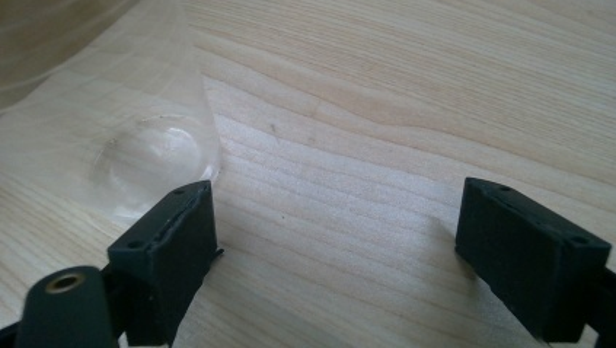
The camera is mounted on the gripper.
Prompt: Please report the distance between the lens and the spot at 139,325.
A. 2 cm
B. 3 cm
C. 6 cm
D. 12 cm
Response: C.

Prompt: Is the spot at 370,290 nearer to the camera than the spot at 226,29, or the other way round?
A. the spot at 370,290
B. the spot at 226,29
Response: A.

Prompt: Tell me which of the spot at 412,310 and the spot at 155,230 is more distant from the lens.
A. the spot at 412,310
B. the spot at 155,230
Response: A.

